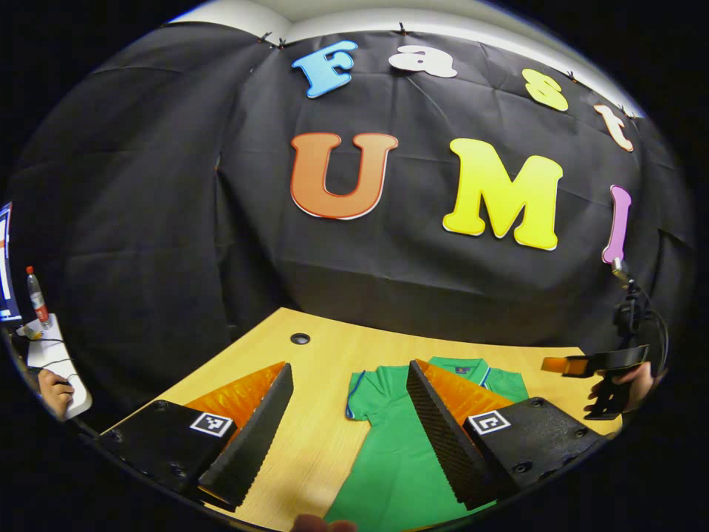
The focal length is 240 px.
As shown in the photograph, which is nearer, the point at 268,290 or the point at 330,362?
the point at 330,362

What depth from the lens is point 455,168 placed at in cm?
52.9

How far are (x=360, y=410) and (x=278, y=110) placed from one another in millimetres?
941

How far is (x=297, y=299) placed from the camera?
2.336 feet

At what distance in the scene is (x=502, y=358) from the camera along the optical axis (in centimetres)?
50.3

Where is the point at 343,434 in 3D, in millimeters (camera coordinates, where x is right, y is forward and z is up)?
(-16, 283, -302)

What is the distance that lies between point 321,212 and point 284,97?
51.1 centimetres

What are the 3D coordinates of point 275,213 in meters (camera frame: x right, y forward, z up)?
(-0.235, 0.658, 0.179)

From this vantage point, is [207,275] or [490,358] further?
[207,275]

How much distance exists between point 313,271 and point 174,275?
42.5 centimetres

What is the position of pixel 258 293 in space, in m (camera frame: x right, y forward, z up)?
(-0.321, 0.742, -0.104)

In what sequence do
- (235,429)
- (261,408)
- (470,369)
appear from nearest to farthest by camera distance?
(235,429)
(261,408)
(470,369)

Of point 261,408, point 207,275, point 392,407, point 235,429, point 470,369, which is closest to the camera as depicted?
point 235,429

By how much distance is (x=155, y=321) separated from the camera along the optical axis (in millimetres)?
493

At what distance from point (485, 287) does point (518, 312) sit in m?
0.15

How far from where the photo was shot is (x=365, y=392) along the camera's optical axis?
0.39 meters

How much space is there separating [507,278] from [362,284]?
1.319ft

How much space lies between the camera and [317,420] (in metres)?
0.31

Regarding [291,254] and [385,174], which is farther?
[291,254]

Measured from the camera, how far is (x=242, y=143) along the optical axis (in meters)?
0.60

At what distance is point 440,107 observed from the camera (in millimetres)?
497

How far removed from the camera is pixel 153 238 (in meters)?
0.46

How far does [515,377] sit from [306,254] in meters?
0.67
